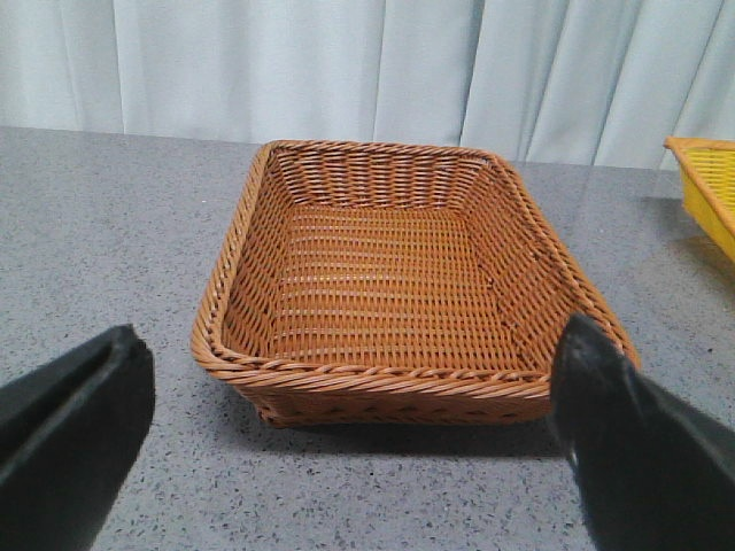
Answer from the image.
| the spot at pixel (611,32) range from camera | 27 in. |
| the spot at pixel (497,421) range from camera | 13 in. |
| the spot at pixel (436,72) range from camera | 27 in. |
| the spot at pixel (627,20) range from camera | 27 in. |
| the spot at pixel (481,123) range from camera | 29 in. |
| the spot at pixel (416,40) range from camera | 26 in. |
